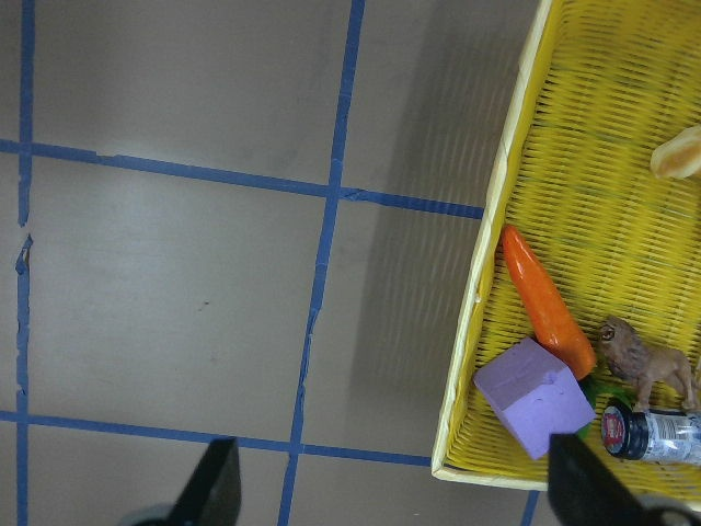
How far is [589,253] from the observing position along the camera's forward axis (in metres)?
0.432

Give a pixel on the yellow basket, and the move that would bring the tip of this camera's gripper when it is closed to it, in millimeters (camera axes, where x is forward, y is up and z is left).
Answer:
(487, 422), offset (287, -81, -108)

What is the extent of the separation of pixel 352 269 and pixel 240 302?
100 mm

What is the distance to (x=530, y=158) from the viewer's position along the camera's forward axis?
40.9 centimetres

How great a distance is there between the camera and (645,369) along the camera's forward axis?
1.376 ft

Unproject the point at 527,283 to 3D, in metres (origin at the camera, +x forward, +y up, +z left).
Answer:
(0.411, -0.015, -0.142)

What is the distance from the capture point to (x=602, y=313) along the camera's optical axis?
44.5 centimetres

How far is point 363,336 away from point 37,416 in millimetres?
301

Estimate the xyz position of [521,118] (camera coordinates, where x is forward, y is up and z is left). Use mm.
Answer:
(352, 101, -118)

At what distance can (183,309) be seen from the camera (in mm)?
435

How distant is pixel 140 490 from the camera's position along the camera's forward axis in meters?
0.477

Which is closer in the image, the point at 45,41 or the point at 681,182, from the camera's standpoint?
the point at 45,41

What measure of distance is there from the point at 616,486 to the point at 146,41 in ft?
1.340

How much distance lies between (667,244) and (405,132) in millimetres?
245

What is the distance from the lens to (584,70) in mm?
395

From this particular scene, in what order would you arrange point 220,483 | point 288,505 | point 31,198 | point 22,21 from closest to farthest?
point 220,483 → point 22,21 → point 31,198 → point 288,505

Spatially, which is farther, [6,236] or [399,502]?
[399,502]

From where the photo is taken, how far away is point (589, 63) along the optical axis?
15.51 inches
